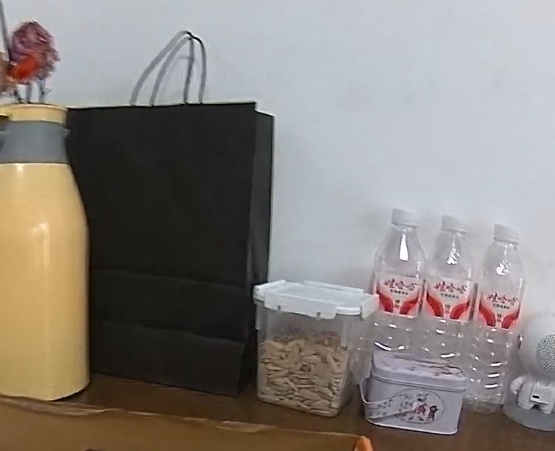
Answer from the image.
the seed container depth from viewpoint: 55.0 centimeters.
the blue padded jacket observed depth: Not in view.
the tin at x=409, y=402 distance from the spot at pixel x=392, y=383: 2.8 centimeters.
